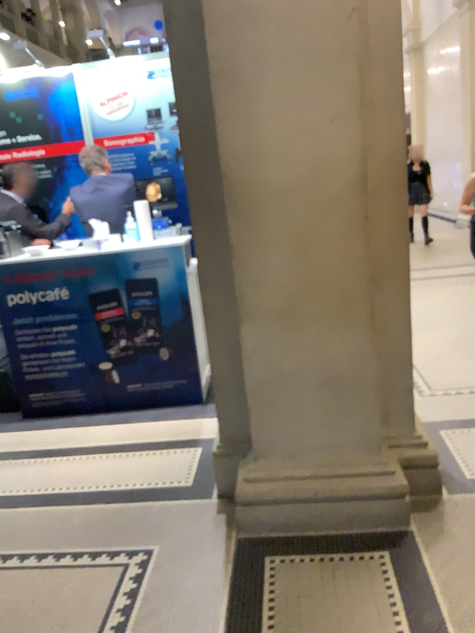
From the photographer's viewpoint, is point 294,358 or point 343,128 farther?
point 294,358

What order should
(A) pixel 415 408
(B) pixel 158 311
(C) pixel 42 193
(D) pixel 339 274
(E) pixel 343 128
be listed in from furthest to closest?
(C) pixel 42 193 > (B) pixel 158 311 > (A) pixel 415 408 > (D) pixel 339 274 > (E) pixel 343 128

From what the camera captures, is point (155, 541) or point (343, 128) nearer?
point (343, 128)

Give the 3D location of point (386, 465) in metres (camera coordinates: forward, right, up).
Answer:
(2.26, 0.62, -0.64)

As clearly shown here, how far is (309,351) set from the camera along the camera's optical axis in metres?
2.15

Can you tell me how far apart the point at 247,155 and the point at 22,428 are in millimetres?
2554

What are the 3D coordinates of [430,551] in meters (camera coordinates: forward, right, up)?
(2.07, 0.74, -0.92)

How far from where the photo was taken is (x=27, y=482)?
2.88m

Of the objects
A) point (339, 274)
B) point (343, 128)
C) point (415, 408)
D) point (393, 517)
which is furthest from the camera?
point (415, 408)

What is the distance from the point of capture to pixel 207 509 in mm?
2484

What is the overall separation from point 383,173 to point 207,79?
792mm

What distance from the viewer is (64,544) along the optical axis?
2.36 m

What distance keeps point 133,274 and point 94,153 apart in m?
0.97

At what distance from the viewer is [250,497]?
2264 millimetres

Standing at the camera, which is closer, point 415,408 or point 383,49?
point 383,49

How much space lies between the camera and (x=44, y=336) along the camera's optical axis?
3570 millimetres

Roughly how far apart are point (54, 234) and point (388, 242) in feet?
7.68

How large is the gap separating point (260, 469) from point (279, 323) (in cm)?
65

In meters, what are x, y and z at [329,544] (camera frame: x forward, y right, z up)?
(2.17, 0.37, -0.93)

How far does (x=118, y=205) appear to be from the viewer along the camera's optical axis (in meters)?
3.70

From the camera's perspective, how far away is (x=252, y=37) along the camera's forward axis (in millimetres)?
1864

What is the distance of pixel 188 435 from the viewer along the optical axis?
3.22 meters

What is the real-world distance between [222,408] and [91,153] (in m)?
2.21
